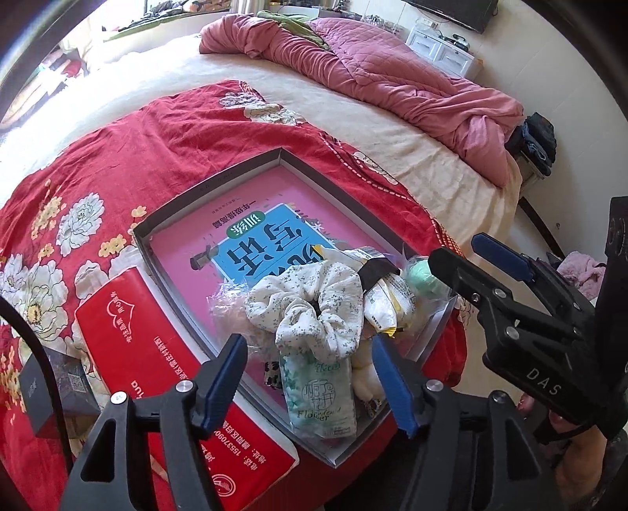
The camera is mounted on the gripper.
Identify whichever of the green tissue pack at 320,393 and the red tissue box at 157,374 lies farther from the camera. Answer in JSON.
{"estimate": "green tissue pack"}
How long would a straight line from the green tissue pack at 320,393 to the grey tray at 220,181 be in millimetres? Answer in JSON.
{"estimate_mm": 252}
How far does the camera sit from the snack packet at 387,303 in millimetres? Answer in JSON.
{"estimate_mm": 171}
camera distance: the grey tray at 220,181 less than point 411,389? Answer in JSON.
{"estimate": false}
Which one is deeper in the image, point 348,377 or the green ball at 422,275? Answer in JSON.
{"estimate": "green ball at 422,275"}
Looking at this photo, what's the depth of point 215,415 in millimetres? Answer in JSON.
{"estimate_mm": 70}
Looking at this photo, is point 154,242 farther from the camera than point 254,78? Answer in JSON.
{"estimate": false}
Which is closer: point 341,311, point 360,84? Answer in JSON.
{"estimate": "point 341,311"}
